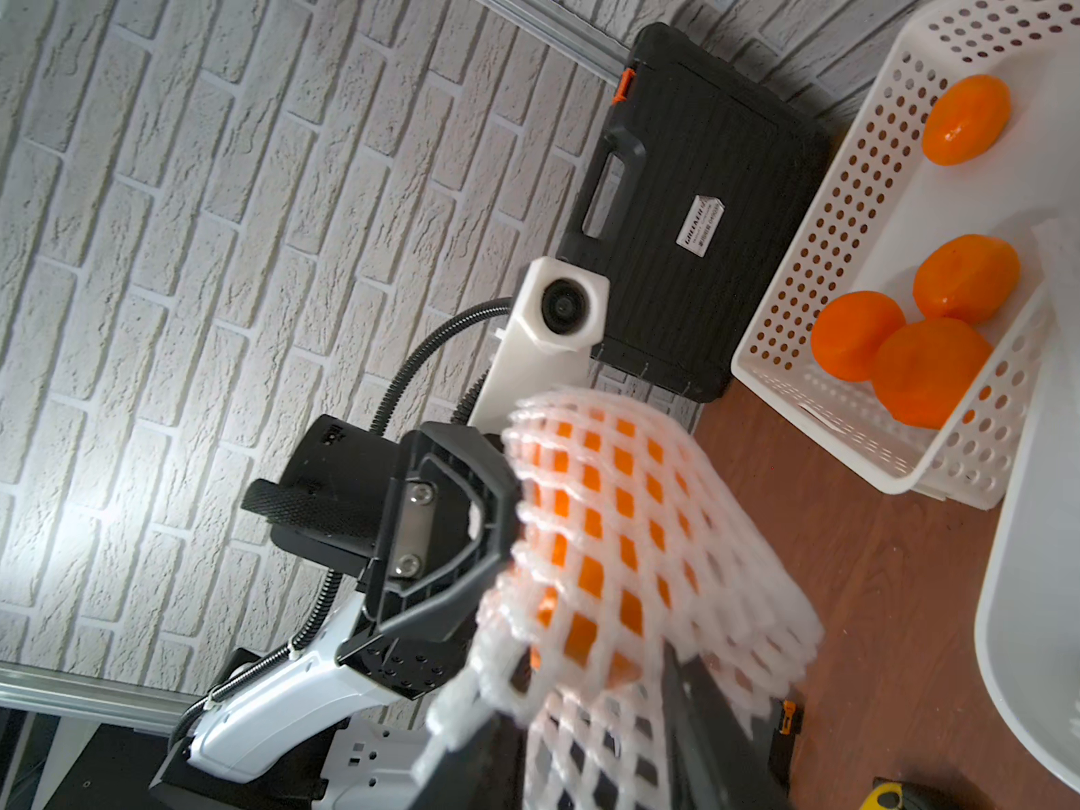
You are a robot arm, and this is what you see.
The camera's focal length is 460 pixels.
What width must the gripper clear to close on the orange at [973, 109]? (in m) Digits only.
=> 0.053
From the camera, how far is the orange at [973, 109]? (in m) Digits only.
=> 0.357
